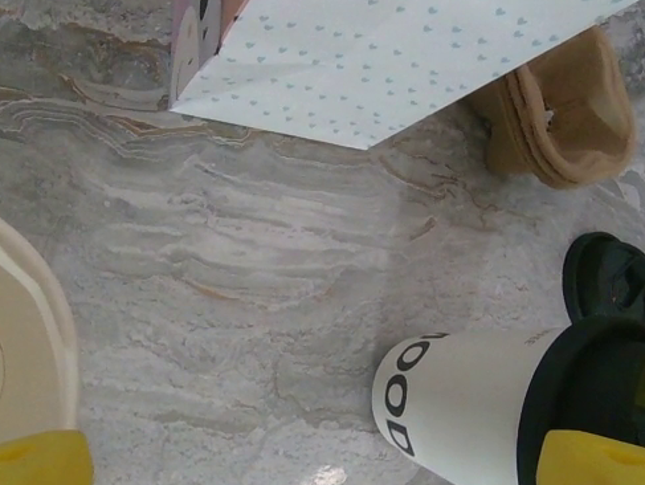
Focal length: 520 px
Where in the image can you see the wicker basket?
I'd need a view that shows the wicker basket, and this one doesn't.
Locate a white takeout cup with one point.
(481, 412)
